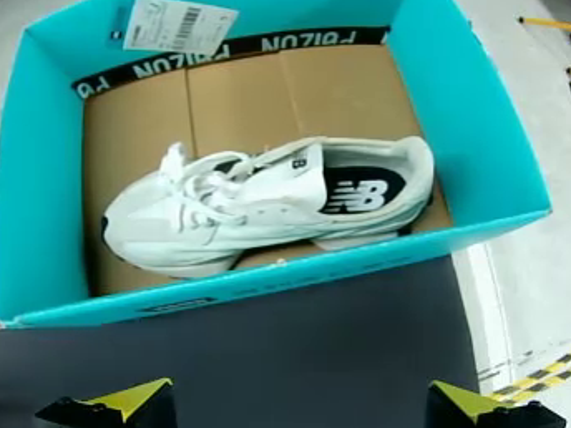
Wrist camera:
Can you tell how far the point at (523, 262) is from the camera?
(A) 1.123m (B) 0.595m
(A) 1.123m
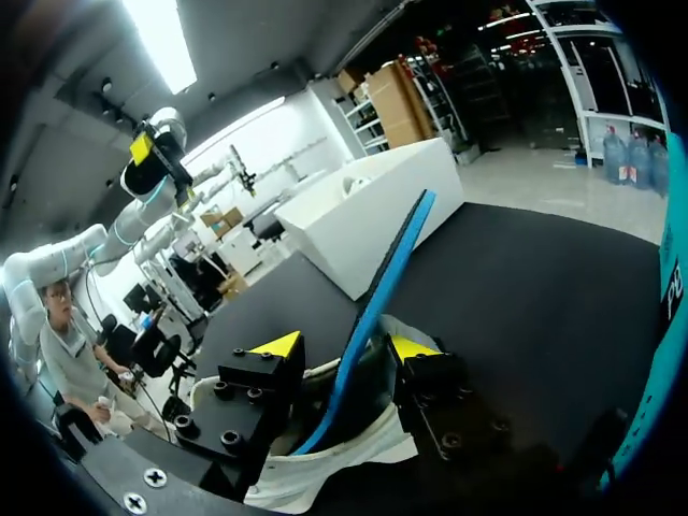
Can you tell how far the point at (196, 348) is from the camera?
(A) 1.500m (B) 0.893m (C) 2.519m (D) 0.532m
(A) 1.500m
